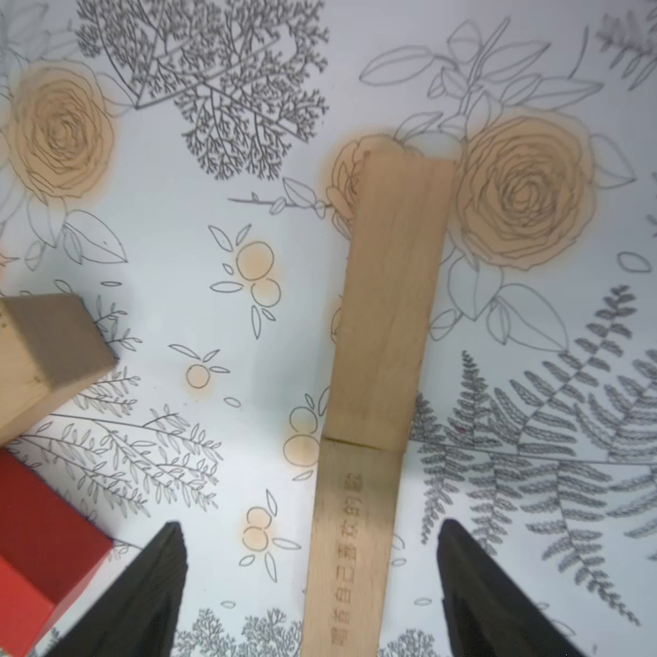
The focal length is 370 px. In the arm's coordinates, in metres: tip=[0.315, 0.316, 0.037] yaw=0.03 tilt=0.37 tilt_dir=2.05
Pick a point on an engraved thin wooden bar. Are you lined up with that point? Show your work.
Engraved thin wooden bar: at (357, 540)
Going straight down, the gripper lands at: (318, 499)
Offset right in the image ≈ 0.013 m
Offset up in the image ≈ -0.011 m
Image right, in the arm's axes = (cos(yaw), sin(yaw)) = (cos(0.03), sin(0.03)) = (1.000, 0.030)
Image up, in the arm's axes = (-sin(yaw), cos(yaw)) = (-0.030, 1.000)
Move = offset right × image right + offset up × image up = 0.013 × (1.000, 0.030) + (-0.011) × (-0.030, 1.000) = (0.013, -0.011) m
New position = tip + move = (0.315, 0.316) + (0.013, -0.011) = (0.328, 0.305) m
Distance to move = √(0.013² + (-0.011)²) = 0.017 m
Lined up (within 0.02 m)? 0.017 < 0.02, so yes
